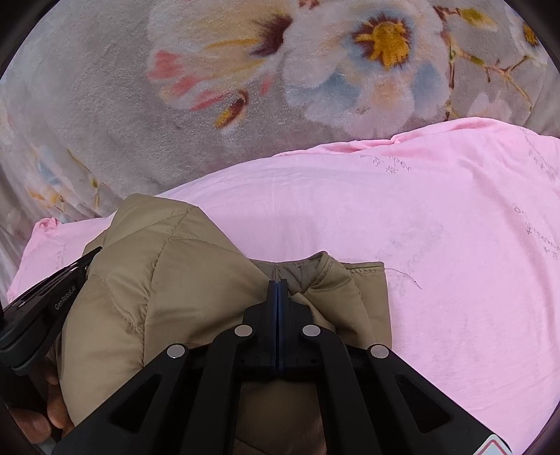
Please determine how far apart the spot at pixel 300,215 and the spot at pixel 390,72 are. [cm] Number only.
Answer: 19.9
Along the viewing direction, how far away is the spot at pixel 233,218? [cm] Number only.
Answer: 19.2
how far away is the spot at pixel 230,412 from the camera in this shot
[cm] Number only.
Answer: 4.1
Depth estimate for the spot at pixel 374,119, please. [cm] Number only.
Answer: 22.7
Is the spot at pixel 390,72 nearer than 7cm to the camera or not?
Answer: No
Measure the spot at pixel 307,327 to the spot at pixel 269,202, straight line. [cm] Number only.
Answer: 13.6
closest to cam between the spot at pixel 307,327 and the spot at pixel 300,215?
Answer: spot at pixel 307,327
